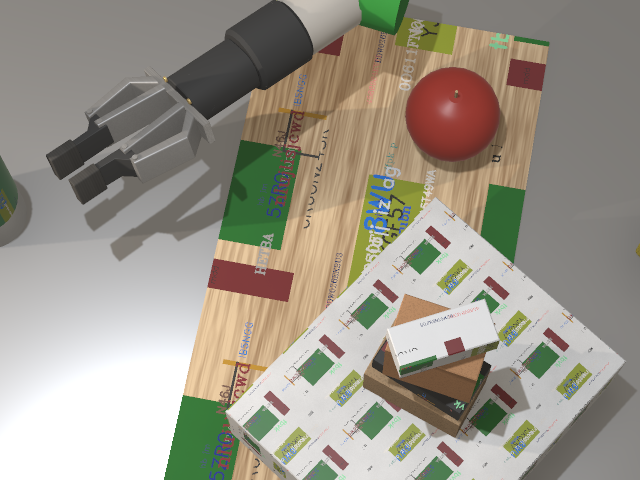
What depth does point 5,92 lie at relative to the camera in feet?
4.501

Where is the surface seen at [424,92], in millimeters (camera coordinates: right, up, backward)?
(85, 120, -1295)

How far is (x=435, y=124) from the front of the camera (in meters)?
1.287

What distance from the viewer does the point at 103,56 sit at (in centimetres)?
138.2

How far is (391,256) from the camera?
4.057 ft

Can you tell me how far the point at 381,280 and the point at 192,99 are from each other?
20.1cm

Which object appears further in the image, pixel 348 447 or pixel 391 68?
pixel 391 68

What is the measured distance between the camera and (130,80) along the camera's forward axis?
1.232 meters

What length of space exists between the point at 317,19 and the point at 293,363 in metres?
0.266

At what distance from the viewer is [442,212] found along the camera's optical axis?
4.094ft

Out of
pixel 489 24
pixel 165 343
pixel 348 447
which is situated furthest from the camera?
pixel 489 24

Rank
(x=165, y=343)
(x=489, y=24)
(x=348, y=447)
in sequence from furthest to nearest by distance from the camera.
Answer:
(x=489, y=24) > (x=165, y=343) > (x=348, y=447)

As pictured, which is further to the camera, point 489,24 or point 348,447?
point 489,24

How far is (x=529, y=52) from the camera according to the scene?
1.378 meters

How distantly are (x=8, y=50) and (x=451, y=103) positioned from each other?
394 millimetres

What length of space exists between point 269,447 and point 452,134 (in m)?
0.297

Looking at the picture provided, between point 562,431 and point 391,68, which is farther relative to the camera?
point 391,68

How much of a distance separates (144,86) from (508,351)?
0.346m

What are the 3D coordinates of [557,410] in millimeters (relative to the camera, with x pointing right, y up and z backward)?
(178, -128, -1196)

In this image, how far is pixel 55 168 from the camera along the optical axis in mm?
1200

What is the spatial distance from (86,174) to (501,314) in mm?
332

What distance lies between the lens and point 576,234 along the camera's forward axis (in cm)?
132.5

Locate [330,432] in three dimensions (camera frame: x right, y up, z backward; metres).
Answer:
(0.008, -0.144, -1.192)
